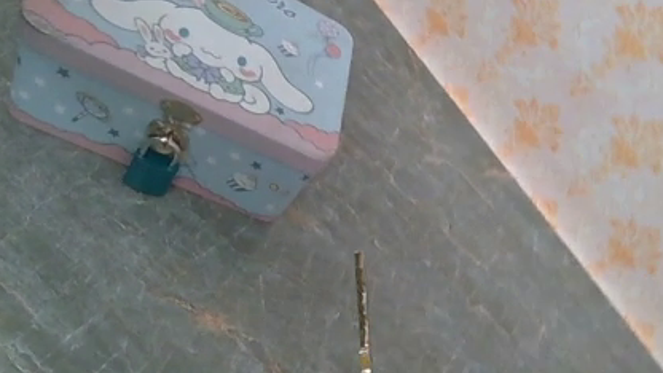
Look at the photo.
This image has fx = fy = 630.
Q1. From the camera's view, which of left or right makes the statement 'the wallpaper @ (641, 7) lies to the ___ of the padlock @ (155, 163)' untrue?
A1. left

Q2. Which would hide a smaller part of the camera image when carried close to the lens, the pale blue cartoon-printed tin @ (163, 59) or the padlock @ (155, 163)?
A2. the padlock

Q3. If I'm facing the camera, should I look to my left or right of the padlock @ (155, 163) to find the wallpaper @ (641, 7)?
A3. left

